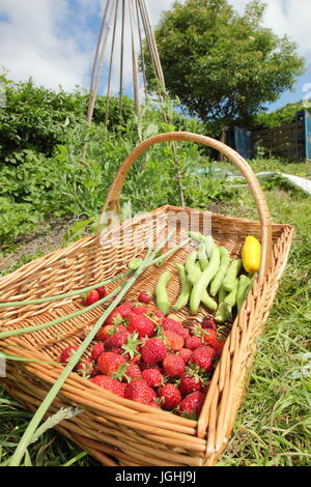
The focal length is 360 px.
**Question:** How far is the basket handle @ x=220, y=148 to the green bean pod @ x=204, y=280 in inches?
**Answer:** 8.6 in

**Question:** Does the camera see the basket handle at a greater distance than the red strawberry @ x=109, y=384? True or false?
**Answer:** True

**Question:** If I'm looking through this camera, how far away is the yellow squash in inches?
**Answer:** 23.4 in

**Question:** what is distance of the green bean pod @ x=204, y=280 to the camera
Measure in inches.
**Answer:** 24.1 in

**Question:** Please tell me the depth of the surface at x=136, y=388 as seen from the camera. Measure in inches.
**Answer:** 15.3 in

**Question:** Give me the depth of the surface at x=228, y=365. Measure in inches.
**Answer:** 13.9 in

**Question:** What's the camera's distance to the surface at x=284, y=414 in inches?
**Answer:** 16.5 in

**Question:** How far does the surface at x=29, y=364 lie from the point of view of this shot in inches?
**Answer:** 15.2 in

